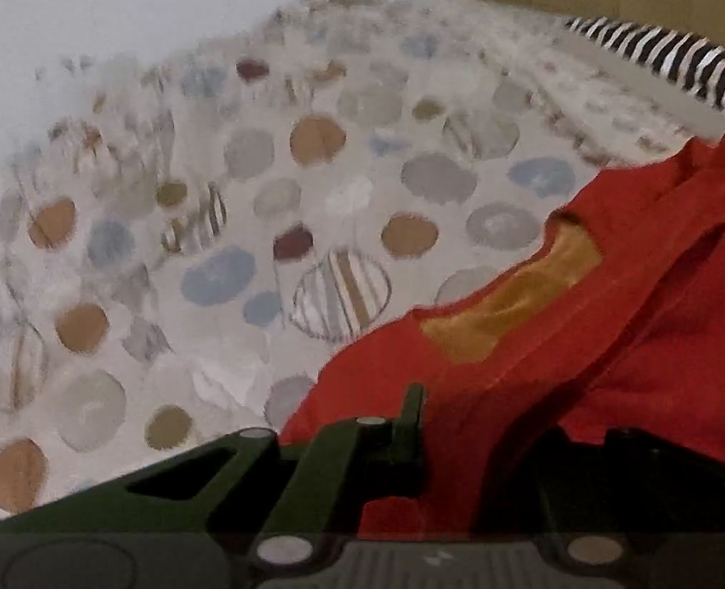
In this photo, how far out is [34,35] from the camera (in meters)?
1.04

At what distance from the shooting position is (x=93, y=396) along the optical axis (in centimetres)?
39.1

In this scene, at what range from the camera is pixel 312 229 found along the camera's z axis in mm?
468

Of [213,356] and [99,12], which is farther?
[99,12]

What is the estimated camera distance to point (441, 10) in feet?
2.36

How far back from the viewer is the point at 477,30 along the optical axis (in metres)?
0.66

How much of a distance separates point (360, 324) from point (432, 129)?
0.26 metres

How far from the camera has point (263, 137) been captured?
0.54m

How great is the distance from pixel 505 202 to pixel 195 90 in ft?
1.27

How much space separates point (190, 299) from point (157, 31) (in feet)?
3.56

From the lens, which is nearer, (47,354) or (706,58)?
(47,354)

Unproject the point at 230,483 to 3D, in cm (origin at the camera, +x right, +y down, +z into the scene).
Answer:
(-2.2, 3.1, 8.2)

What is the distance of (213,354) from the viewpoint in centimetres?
40.3

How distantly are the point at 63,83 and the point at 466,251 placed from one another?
124.5 cm

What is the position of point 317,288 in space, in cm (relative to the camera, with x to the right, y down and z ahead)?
(-3.6, -0.5, 42.2)

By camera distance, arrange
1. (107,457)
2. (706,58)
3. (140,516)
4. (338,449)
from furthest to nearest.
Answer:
(706,58) > (107,457) > (338,449) > (140,516)

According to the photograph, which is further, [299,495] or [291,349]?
[291,349]

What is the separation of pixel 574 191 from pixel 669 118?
17.6cm

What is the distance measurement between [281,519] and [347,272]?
355 millimetres

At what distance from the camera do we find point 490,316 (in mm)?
351

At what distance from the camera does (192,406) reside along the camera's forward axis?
37.3 centimetres

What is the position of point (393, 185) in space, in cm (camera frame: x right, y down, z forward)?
(2.8, -9.9, 47.9)

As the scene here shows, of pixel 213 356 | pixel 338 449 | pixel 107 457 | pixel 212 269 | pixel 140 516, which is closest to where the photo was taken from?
pixel 140 516
